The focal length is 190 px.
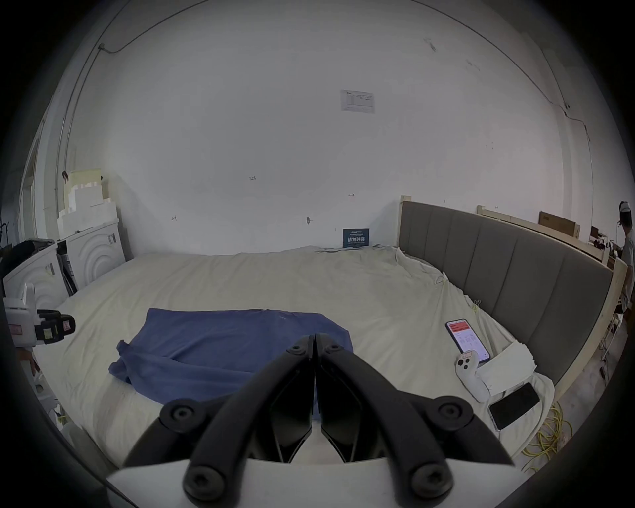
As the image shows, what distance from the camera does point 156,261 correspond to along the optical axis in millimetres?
972

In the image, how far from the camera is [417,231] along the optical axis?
2.909ft

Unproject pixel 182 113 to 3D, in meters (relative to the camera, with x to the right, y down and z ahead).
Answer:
(-0.953, -0.992, 0.833)

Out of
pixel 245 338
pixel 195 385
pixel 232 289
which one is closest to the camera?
pixel 195 385

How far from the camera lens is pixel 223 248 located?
3.860 feet

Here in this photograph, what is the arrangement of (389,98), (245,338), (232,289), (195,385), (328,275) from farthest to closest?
1. (389,98)
2. (328,275)
3. (232,289)
4. (245,338)
5. (195,385)

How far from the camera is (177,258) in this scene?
102.9 cm

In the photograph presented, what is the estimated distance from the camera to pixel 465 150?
102.1 cm

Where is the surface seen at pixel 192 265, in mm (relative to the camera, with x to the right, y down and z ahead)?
(-713, 61, 915)

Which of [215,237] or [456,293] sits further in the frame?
[215,237]

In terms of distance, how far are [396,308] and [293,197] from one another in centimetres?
86.4

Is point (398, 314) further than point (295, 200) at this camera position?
No

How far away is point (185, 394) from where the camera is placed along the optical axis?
255 mm

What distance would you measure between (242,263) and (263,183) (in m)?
0.50

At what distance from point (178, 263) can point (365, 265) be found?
1073mm

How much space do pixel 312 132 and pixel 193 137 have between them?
0.80 m

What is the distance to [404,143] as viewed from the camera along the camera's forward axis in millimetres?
1015

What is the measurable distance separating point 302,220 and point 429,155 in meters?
1.00

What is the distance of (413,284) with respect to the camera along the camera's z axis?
64.7 cm

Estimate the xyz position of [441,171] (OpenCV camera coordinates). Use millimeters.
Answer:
(889, -599, 1079)

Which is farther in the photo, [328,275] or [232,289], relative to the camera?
[328,275]

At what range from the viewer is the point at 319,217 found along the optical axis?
3.785ft

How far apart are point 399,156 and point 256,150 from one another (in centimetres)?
90.3
